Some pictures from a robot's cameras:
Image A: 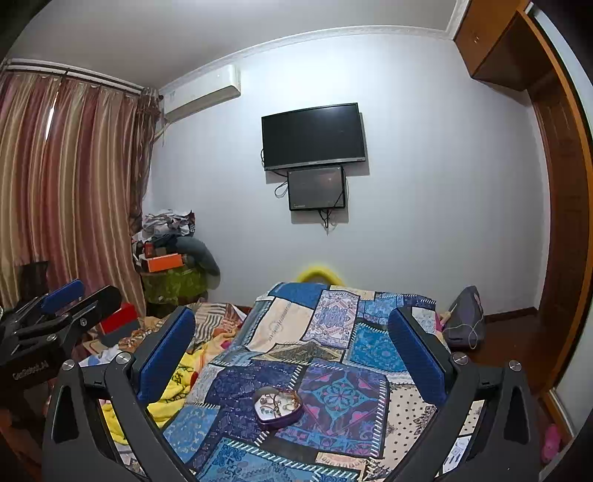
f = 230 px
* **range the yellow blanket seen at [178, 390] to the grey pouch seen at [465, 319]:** 165 centimeters
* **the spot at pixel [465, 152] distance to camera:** 120 centimeters
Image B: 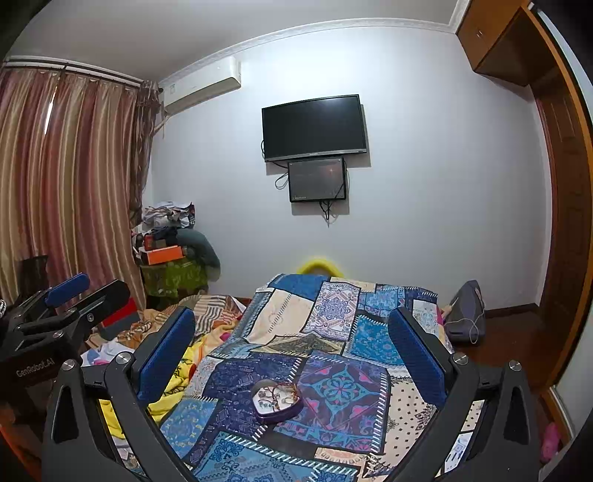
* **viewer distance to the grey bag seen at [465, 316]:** 114 centimeters
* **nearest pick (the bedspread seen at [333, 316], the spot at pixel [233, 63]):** The bedspread seen at [333, 316]
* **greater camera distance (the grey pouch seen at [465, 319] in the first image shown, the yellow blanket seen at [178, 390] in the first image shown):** The grey pouch
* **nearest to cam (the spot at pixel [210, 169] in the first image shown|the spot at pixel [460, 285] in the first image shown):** The spot at pixel [460, 285] in the first image shown
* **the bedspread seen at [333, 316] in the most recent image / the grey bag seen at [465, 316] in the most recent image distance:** 109 centimeters
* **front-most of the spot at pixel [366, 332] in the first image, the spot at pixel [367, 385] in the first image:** The spot at pixel [367, 385] in the first image
